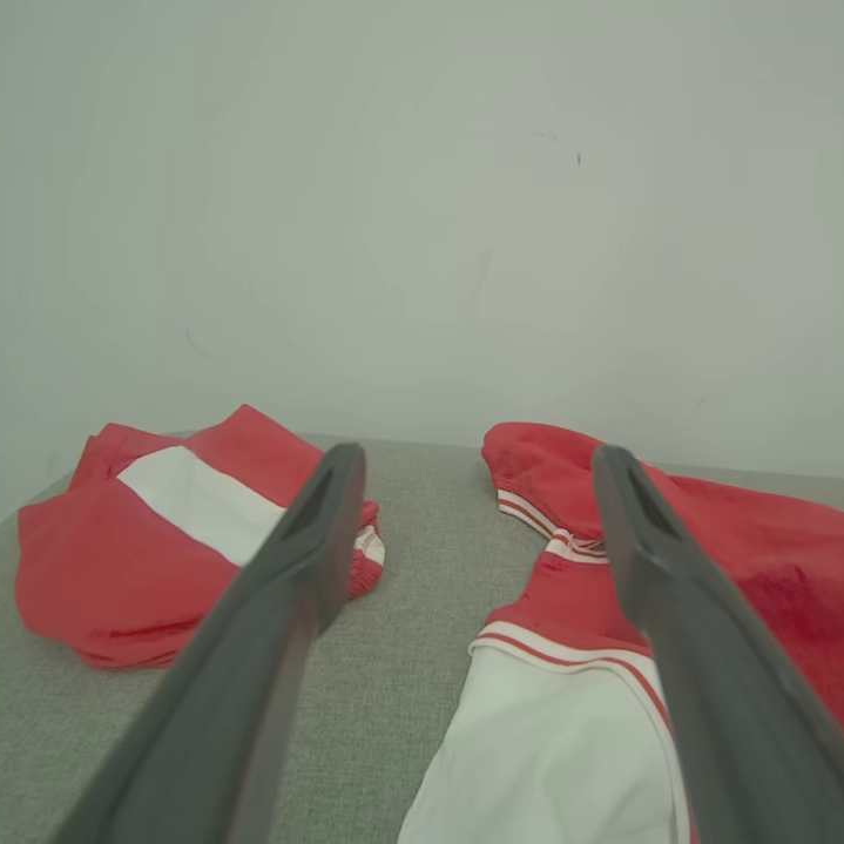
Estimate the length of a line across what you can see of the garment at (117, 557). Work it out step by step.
Physical span ≈ 13.5 cm
Endpoints: (55, 639), (221, 423)
Span in pixels = √((221 − 55)² + (639 − 423)²) = 272 px
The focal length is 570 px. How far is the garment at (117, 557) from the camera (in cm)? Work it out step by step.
Depth = focal length × physical span / span in pixels = 570 × 13.5 / 272 = 28.3 cm
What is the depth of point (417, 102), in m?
0.554
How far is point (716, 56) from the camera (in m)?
0.531
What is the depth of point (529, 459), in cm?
38.8
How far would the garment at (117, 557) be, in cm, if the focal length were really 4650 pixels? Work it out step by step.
Depth = focal length × physical span / span in pixels = 4650 × 13.5 / 272 = 230.8 cm
